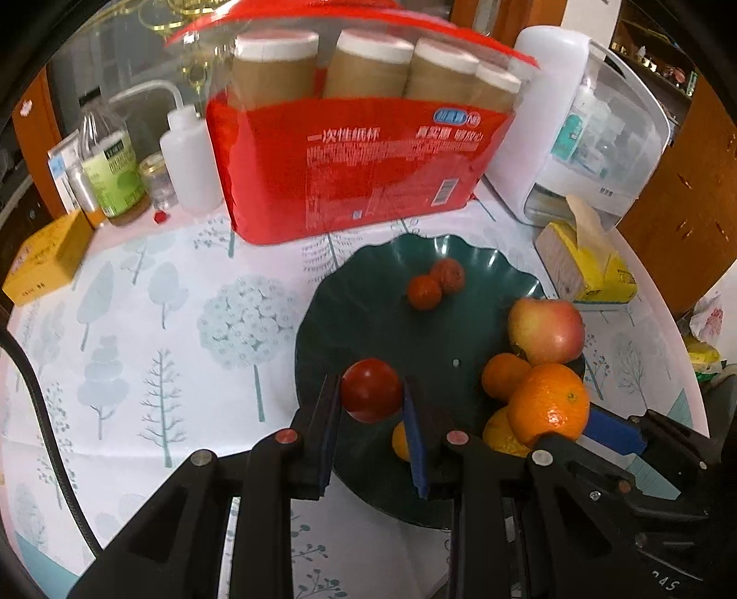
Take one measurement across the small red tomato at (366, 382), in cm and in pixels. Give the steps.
Actual size ~ 2.7 cm
Endpoints: (356, 362), (385, 419)
Size in the image = sqrt((385 - 356)**2 + (419 - 362)**2) = 64 px
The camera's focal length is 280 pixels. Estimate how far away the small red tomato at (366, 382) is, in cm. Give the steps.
Distance from the camera = focal length * actual size / size in the image = 280 * 2.7 / 64 = 11.8 cm
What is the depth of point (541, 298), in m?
0.237
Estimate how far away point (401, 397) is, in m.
0.115
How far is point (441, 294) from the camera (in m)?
0.223
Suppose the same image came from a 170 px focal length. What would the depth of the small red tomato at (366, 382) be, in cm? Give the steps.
Distance from the camera = focal length * actual size / size in the image = 170 * 2.7 / 64 = 7.2 cm
